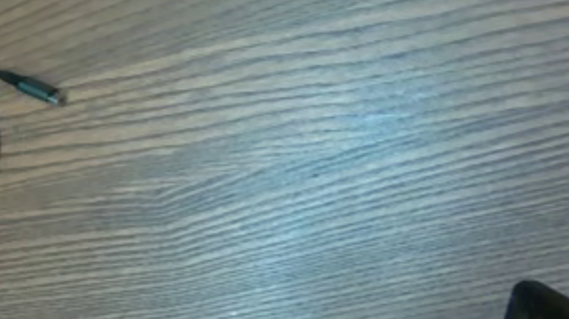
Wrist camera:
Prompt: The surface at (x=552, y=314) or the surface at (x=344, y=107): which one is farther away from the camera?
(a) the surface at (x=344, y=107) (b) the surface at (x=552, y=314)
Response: a

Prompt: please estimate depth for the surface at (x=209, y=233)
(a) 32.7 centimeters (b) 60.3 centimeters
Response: a

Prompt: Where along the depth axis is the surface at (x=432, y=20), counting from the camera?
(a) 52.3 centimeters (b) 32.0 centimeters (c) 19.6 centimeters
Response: b

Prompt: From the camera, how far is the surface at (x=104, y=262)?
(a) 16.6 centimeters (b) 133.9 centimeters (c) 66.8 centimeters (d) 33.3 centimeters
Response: d

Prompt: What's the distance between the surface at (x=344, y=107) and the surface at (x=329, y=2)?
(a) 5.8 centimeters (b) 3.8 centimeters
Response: a

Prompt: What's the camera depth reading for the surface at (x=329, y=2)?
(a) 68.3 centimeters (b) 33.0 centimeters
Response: b

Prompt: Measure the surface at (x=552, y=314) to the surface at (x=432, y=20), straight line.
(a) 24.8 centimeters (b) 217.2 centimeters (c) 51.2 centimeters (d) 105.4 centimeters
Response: a

